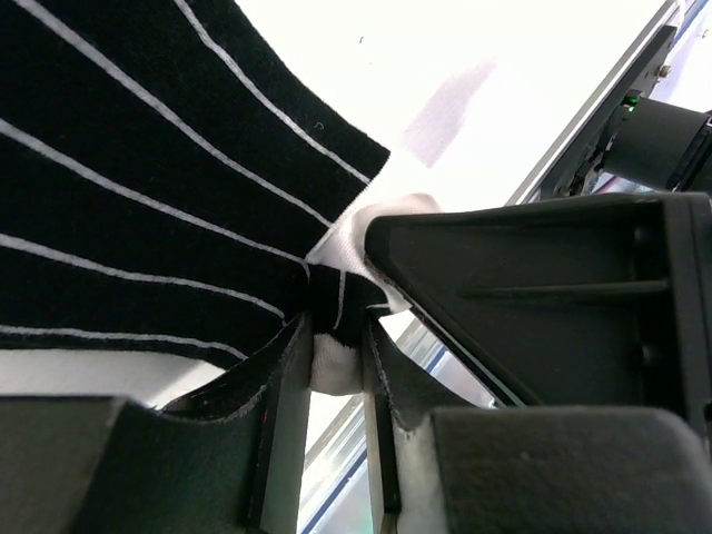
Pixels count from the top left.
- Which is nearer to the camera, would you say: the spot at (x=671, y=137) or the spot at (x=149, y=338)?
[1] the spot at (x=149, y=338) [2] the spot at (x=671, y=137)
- [1]
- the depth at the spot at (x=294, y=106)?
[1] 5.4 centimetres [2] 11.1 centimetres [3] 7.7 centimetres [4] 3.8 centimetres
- [2]
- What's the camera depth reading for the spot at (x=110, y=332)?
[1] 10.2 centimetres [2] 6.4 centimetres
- [1]
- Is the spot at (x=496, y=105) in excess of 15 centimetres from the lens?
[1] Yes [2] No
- [1]
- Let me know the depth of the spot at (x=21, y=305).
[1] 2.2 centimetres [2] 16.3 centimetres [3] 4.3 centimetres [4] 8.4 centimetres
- [4]
